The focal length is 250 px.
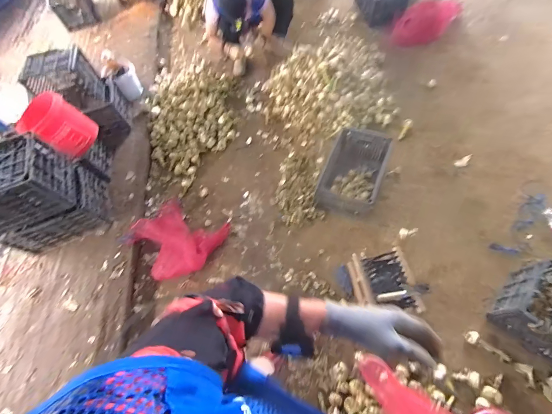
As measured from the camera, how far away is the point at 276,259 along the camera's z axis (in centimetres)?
139.6

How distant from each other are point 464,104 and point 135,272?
2.281 m

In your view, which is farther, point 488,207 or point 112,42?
point 112,42

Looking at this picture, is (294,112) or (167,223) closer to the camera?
(167,223)

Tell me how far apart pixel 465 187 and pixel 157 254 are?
1.806 metres

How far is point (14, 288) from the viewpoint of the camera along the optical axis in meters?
1.235

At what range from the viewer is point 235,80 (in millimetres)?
2012

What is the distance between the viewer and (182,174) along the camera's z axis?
5.420 feet

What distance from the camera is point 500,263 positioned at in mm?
1301

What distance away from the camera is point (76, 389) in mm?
173

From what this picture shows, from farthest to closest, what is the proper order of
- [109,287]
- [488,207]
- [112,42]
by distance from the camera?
[112,42] → [488,207] → [109,287]

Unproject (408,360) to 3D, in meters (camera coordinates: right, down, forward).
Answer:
(0.590, 0.681, 1.134)

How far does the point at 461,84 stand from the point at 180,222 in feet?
6.632

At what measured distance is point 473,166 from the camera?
1511 mm

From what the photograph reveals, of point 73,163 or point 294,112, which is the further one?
point 294,112

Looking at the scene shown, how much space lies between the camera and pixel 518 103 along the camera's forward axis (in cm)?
156.0

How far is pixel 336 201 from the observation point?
58.26 inches

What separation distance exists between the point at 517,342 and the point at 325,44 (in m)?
1.882

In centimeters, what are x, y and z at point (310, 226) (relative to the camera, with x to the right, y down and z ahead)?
(19.9, 11.0, 146.7)

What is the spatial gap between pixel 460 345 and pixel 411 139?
1.194 m

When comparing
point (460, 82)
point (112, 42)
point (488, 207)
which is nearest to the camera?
point (488, 207)

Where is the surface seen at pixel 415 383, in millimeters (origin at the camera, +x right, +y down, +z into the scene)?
(585, 743, 1071)

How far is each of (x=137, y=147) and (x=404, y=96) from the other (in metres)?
1.870
